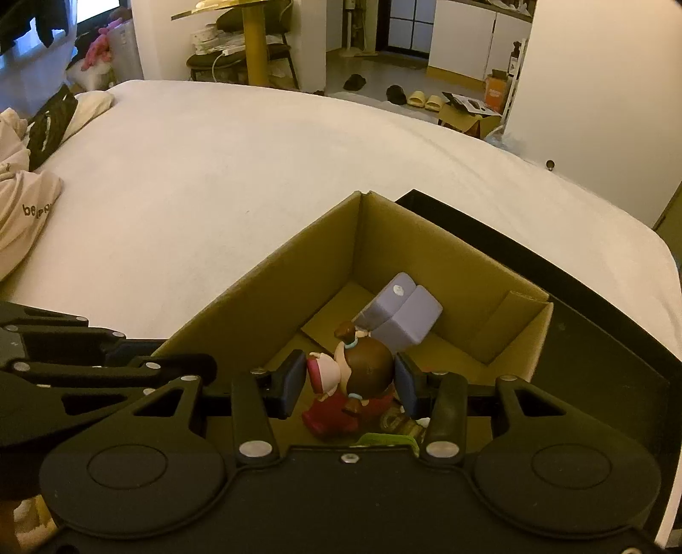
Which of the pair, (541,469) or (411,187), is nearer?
(541,469)

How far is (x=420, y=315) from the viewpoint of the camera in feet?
0.73

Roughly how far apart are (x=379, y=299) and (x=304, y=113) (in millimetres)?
483

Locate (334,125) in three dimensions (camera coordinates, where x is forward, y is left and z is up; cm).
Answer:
(51.5, 2.7, 27.3)

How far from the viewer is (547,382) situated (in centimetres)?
23.8

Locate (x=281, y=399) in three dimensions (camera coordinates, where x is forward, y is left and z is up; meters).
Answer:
(0.092, 0.021, -0.037)

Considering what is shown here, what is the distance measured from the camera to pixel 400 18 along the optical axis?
2.31m

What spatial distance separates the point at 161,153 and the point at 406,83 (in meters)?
2.08

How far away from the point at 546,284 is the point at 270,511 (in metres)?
0.34

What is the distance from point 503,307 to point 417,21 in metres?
3.28

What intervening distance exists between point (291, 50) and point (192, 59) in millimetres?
546

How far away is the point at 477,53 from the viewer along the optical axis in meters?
1.87

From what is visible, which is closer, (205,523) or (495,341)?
(205,523)

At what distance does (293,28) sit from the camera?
1.30 metres

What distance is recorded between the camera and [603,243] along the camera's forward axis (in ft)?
1.17

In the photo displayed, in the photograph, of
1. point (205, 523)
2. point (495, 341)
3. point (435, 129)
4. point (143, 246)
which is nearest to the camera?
point (205, 523)

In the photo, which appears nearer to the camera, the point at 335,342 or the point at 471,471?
the point at 471,471

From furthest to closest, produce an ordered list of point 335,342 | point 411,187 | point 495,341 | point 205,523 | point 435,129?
1. point 435,129
2. point 411,187
3. point 335,342
4. point 495,341
5. point 205,523

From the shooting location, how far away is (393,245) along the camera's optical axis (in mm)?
234

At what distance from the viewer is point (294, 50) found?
1398 mm

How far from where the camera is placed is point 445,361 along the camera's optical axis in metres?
0.24

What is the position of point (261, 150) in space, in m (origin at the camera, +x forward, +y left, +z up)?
(0.455, 0.138, 0.202)

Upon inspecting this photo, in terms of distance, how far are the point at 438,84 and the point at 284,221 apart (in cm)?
230.9
